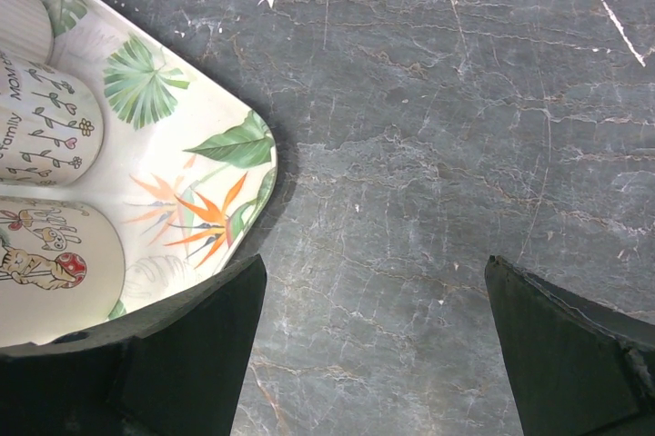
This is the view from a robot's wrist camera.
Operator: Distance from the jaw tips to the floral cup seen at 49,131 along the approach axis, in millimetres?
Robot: 119 millimetres
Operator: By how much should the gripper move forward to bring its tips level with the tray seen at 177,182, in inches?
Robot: 4.6 inches
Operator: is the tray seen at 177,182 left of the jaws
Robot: yes
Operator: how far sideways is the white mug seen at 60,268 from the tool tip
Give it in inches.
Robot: 7.6 inches left
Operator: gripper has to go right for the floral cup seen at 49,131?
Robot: no
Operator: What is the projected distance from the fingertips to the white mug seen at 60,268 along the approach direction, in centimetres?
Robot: 4.6 centimetres
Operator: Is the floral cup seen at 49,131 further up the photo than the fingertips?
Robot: yes
